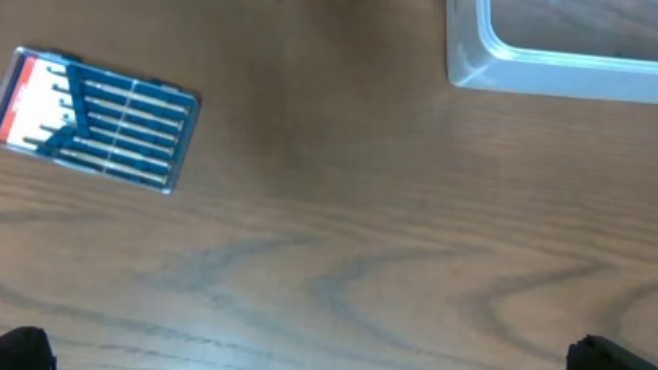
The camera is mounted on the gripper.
1. How far away does point 428,26 sit from the point where this was shot?
40 centimeters
2. the depth at point 140,279?
35 centimeters
3. Point 125,218 is how far from the camera?
36 centimeters
4. Camera-to-point 488,184 range?
39 centimeters
5. In this picture, how far from the camera is point 619,143?
40 centimeters
6. Checking: how far is point 496,283 from my camera right now?
38 centimeters
7. In this picture, how far from the camera is point 363,229?
37 centimeters
8. What's the distance between point 428,26 and point 496,283?
20 centimeters
